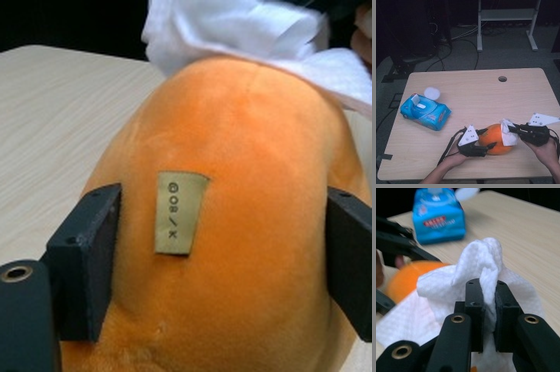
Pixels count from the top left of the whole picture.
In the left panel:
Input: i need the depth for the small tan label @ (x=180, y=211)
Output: 76 mm
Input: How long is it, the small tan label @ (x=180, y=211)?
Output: 18 mm
